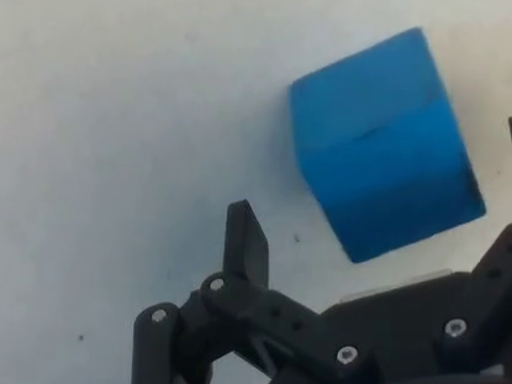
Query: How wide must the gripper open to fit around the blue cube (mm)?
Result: 48
